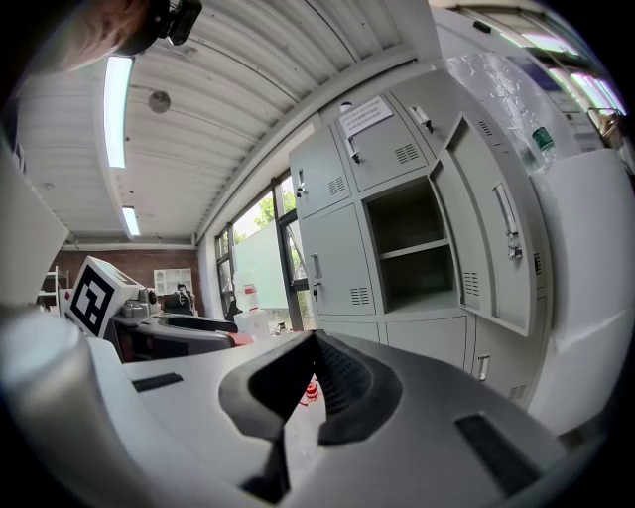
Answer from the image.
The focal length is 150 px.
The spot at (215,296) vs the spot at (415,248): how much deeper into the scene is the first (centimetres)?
249.9
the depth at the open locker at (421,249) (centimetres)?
43.7
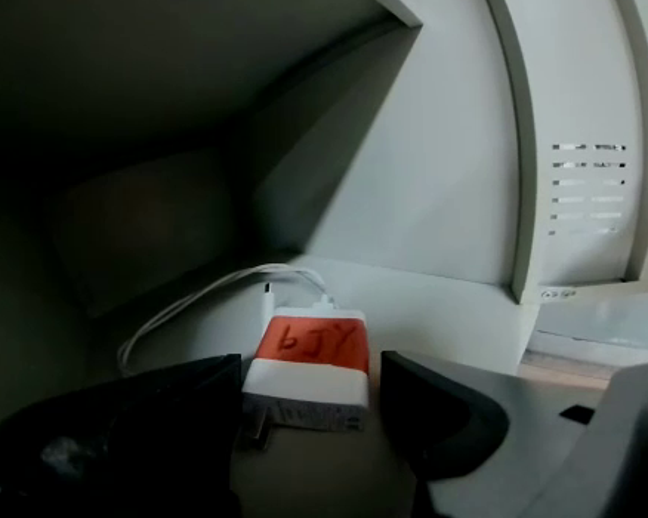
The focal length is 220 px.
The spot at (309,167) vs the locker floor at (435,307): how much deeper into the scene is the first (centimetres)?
8.7
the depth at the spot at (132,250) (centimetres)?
25.7
